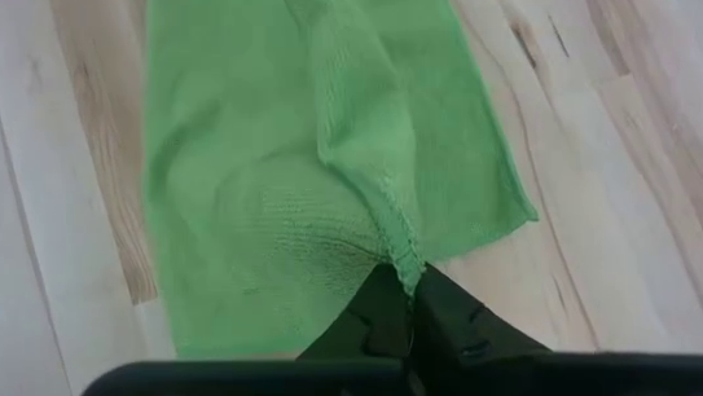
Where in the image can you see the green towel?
(291, 145)

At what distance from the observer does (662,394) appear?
35mm

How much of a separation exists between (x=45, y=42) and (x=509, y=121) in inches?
10.78

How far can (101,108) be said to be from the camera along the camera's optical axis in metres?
0.242

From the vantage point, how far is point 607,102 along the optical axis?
0.771ft

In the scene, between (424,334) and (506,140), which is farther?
(506,140)

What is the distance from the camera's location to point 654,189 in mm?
228

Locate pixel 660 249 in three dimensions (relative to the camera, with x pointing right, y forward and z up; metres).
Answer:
(0.168, 0.224, -0.028)

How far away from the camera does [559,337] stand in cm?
21.9

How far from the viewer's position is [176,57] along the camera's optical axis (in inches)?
9.42

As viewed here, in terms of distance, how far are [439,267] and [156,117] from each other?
0.579ft

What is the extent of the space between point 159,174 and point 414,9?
0.171 meters

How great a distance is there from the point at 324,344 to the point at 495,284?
0.183 meters

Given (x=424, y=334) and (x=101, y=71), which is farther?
(x=101, y=71)

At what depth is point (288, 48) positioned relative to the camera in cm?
23.7

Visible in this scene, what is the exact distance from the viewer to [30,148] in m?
0.240

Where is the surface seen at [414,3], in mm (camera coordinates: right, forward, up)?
(37, 243, 113)
